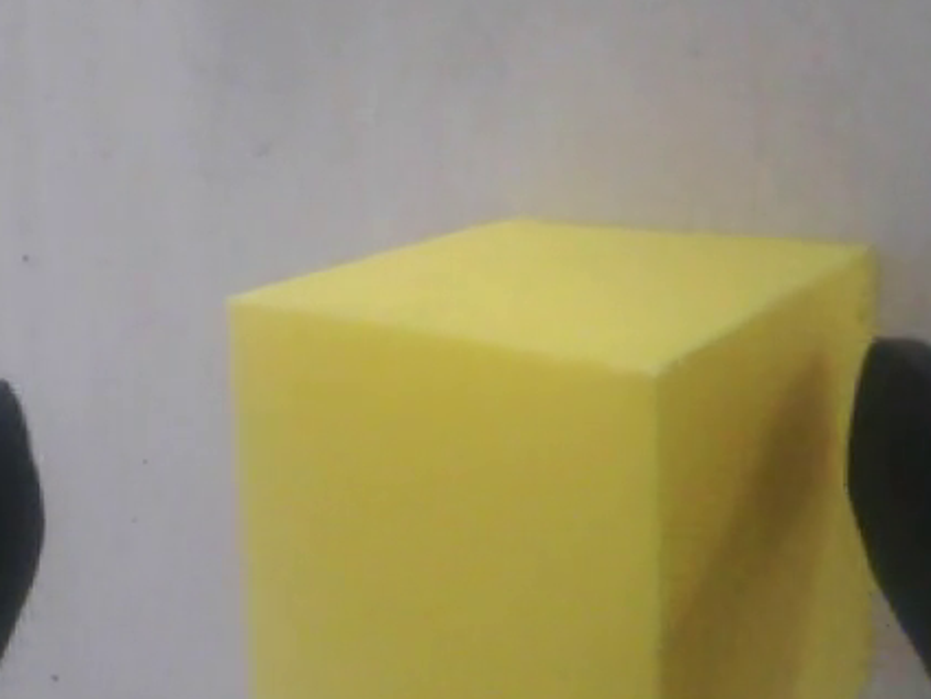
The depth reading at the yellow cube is 10.4 cm.
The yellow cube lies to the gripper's right.
